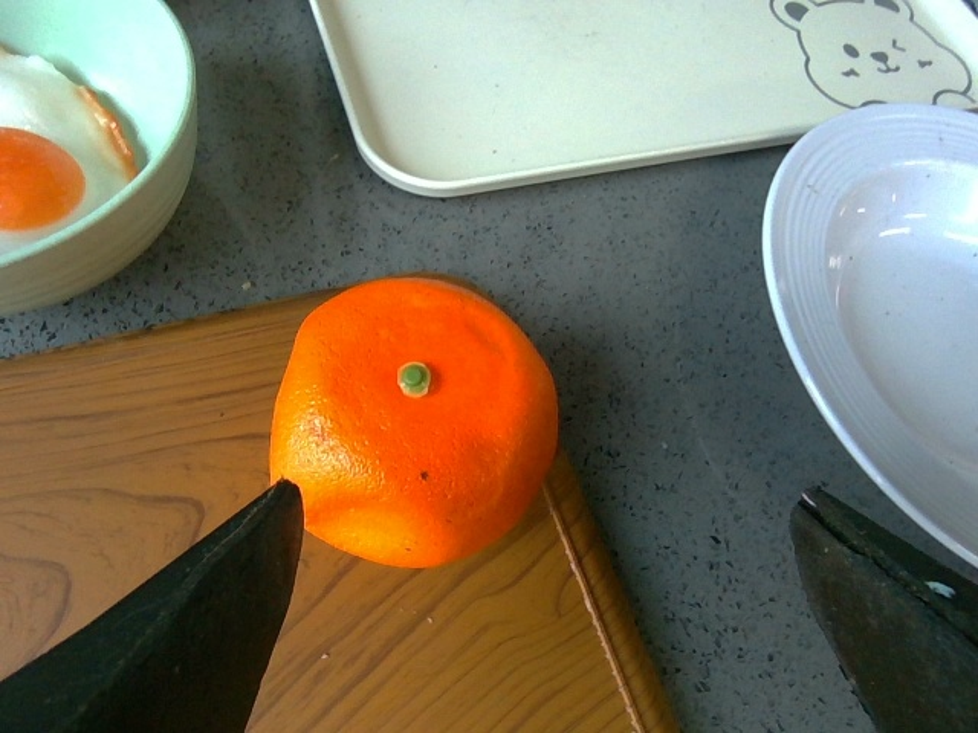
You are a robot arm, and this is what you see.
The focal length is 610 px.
### Relative to my fingertips, how far to the side is the orange seen at 413,419, in centimeters? Reply in plain English.
The off-center distance of the orange seen at 413,419 from the gripper centerline is 2.5 cm left.

### In the approach direction, what's the distance between the fingertips and the orange seen at 413,419, in centimeters? Reply in plain English.
Depth-wise, along the approach, the orange seen at 413,419 lies in front of the fingers by 3.3 cm.

